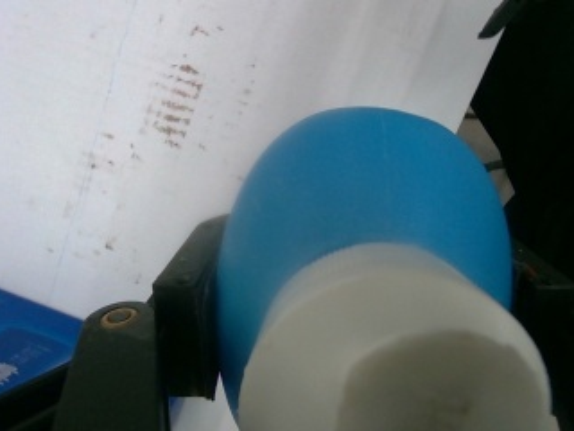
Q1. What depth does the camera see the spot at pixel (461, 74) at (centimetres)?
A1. 33.3

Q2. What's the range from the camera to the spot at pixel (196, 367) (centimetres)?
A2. 7.8

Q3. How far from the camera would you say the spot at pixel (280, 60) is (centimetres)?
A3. 34.0

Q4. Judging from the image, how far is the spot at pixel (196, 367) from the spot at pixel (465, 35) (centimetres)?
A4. 35.5

